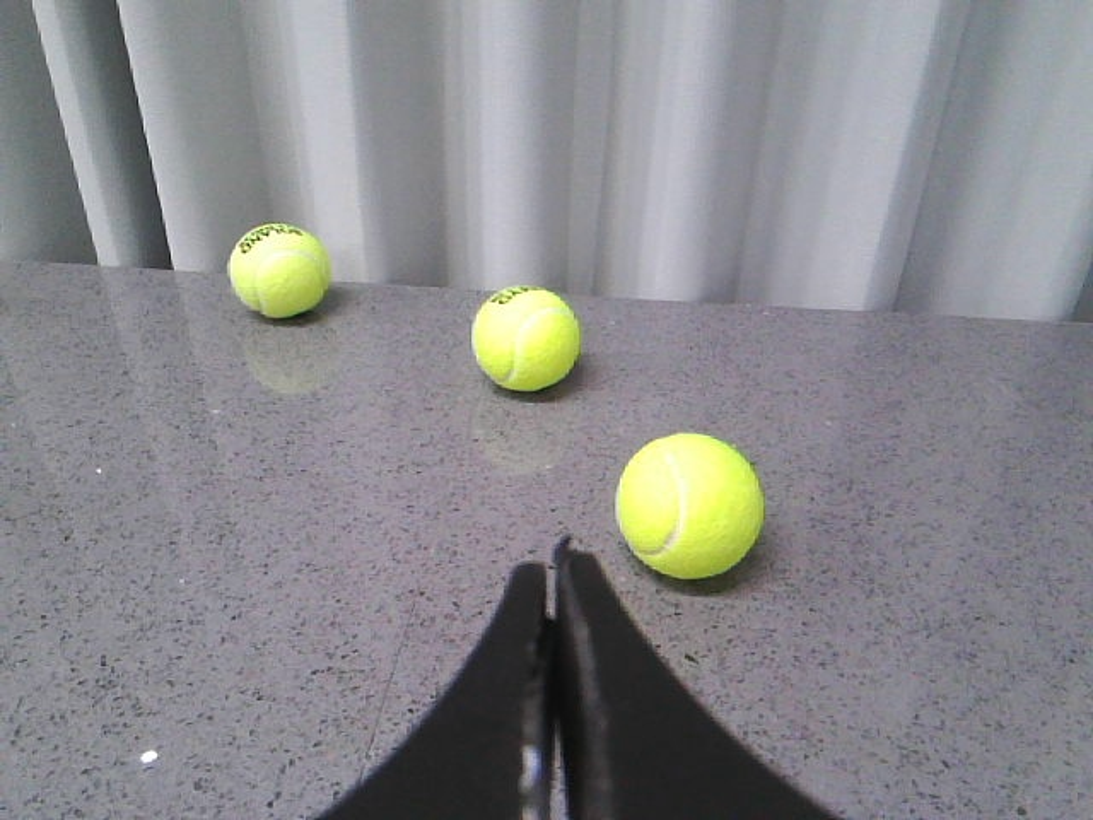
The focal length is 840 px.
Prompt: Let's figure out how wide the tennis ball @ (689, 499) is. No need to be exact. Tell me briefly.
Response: 0.07m, roughly.

